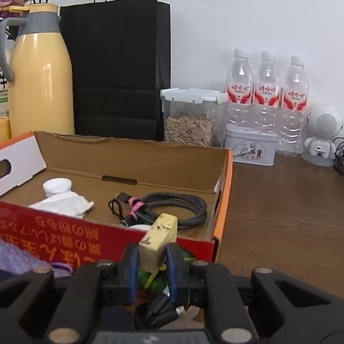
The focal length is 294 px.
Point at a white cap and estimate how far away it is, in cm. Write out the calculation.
Position in the image: (56, 187)
Opposite edges: (43, 189), (71, 182)
Size in the image = √((71 - 43)² + (189 - 182)²) = 29 px
Physical size ≈ 4.1 cm
Depth = focal length × physical size / size in the image = 294 × 4.1 / 29 = 41.6 cm
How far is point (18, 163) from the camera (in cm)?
42.9
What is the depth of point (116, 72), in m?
0.590
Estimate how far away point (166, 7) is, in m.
0.553
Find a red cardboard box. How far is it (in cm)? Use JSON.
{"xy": [73, 227], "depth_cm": 22.0}
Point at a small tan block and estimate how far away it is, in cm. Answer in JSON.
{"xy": [159, 235], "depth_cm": 13.9}
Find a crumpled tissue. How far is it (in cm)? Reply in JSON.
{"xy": [66, 203], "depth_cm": 35.5}
